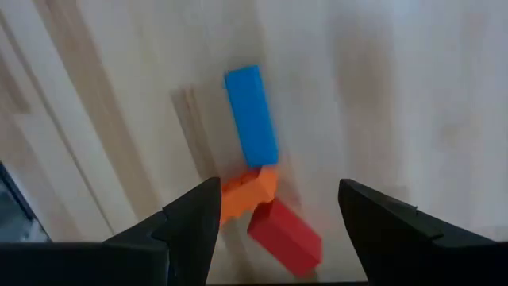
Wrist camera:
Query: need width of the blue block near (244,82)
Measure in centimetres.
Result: 2.5
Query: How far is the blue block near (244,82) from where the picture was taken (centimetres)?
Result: 17.8
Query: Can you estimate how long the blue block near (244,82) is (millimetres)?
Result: 74
